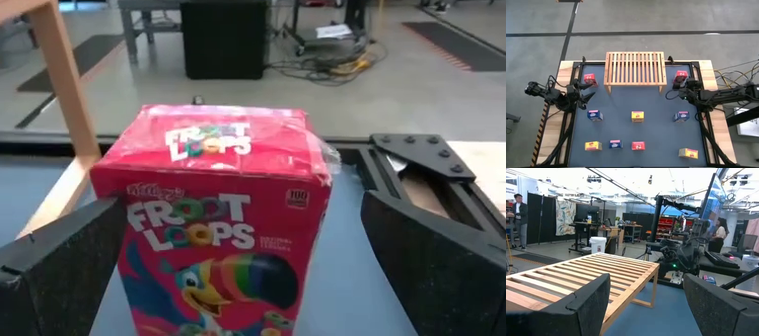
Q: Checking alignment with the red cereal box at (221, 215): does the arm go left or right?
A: left
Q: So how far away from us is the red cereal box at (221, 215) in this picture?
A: ~10.4 centimetres
